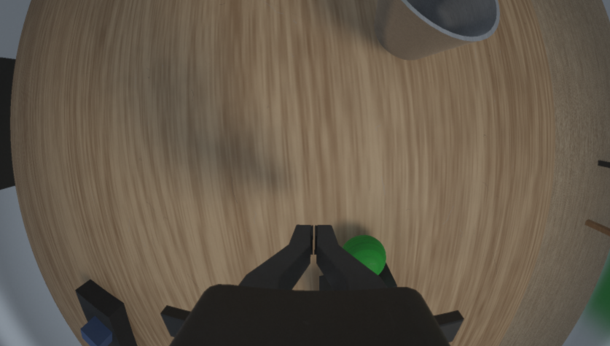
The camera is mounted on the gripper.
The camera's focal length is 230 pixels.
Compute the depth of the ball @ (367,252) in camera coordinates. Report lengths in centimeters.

Approximately 17.7 centimeters.

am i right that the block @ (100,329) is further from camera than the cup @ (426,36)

Yes

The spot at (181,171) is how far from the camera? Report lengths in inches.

The spot at (181,171) sits about 8.5 inches away.

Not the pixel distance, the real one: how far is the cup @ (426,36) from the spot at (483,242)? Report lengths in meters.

roughly 0.236 meters

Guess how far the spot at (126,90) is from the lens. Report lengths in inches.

The depth is 8.0 inches.

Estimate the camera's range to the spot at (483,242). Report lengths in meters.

0.208 meters or so.

